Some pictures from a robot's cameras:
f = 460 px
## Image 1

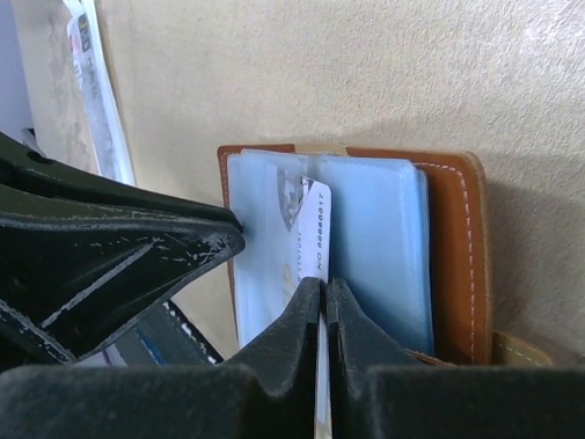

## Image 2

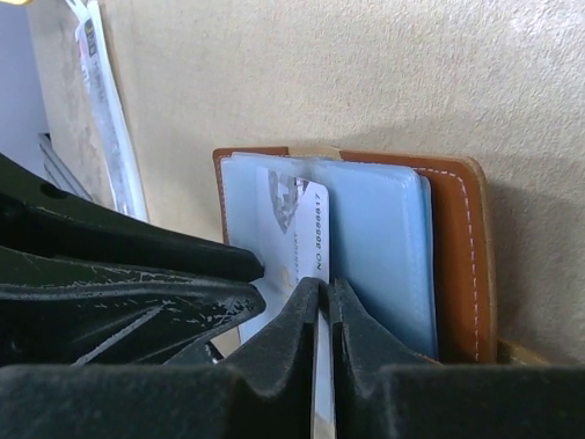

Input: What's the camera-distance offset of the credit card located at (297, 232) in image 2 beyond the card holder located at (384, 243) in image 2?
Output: 1.6 inches
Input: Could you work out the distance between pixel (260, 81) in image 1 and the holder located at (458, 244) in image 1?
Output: 4.7 inches
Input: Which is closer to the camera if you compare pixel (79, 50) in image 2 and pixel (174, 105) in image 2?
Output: pixel (174, 105) in image 2
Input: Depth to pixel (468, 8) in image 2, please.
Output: 4.1 inches
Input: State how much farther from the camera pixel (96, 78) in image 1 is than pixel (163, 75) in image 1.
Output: 3.1 inches
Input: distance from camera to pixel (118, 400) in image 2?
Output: 1.3 inches
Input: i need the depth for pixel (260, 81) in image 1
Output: 7.5 inches
